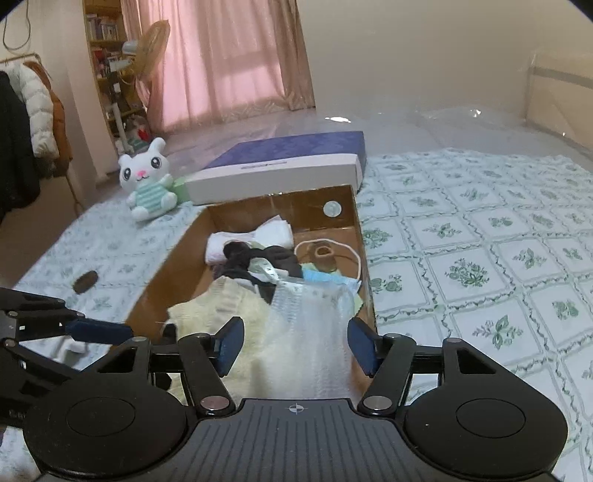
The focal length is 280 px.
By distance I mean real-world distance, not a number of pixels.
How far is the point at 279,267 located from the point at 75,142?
185.7 centimetres

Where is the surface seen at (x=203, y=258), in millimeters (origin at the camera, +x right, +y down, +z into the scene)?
(-127, 3, 368)

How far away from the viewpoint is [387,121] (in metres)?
0.954

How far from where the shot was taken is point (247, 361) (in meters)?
0.183

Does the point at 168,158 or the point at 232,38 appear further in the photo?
the point at 232,38

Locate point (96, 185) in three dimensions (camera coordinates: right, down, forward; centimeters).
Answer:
(-133.5, -47.0, 147.8)

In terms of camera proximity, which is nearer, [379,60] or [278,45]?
[379,60]

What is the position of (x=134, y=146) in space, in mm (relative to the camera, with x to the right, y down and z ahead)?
(-1179, -803, 1679)

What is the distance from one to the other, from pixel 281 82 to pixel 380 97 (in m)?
0.934

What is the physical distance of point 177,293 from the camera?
300 mm

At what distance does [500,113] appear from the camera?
0.974m

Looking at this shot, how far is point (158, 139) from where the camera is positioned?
559mm

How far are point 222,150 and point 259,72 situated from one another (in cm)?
120.4

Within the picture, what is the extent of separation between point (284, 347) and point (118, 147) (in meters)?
2.100

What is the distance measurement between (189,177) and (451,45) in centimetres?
134.1

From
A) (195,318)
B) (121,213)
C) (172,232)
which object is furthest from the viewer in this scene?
(121,213)

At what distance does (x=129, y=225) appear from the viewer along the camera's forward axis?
571 millimetres

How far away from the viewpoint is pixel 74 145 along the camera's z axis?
126.3 cm

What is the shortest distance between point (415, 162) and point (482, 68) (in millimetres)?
1077

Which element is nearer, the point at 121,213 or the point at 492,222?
the point at 492,222

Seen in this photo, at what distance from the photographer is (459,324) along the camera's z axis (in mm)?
224

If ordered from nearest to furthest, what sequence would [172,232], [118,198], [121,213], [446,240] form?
[446,240] → [172,232] → [121,213] → [118,198]

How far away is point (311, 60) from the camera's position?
1053 mm
